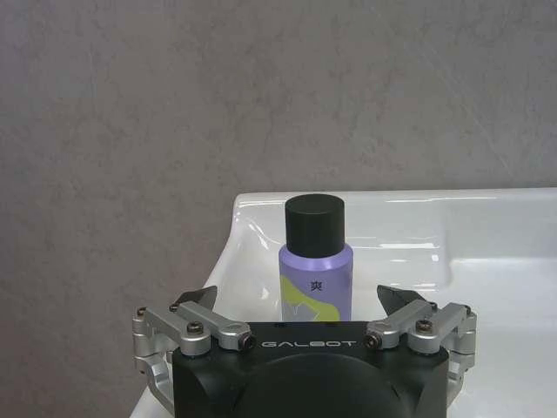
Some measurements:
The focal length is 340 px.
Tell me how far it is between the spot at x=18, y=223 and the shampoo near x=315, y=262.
44.4 centimeters
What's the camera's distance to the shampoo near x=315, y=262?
18.8 centimeters
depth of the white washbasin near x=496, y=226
34.4 centimeters
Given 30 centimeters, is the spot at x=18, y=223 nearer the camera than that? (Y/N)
N
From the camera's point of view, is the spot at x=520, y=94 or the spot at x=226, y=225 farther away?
The spot at x=226, y=225
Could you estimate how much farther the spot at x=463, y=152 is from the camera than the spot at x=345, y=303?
14.6 centimeters
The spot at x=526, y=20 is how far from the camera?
30.1 centimeters
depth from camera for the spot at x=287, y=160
37.2 centimeters
